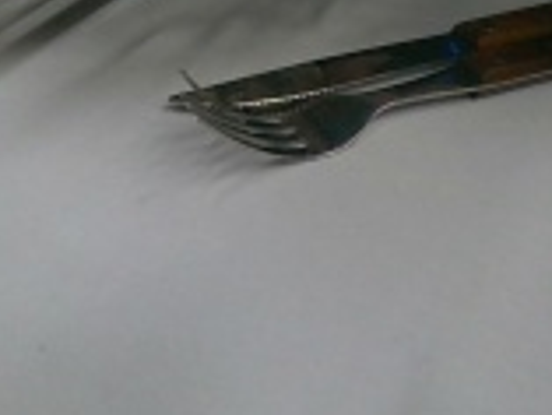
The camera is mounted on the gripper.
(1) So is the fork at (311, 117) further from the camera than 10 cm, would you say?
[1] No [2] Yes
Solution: 2
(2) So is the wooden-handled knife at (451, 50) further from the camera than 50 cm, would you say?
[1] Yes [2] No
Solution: 2
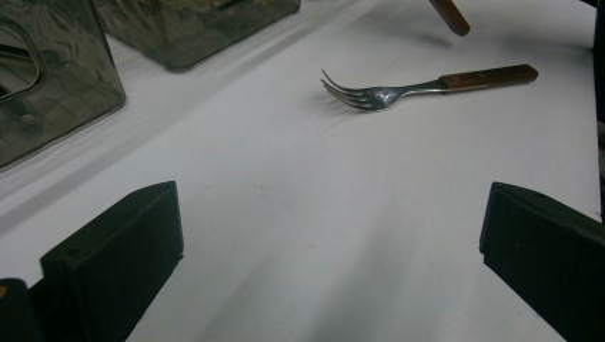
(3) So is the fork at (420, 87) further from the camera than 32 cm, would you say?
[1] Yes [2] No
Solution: 2
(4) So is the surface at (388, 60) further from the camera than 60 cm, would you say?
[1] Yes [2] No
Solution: 2
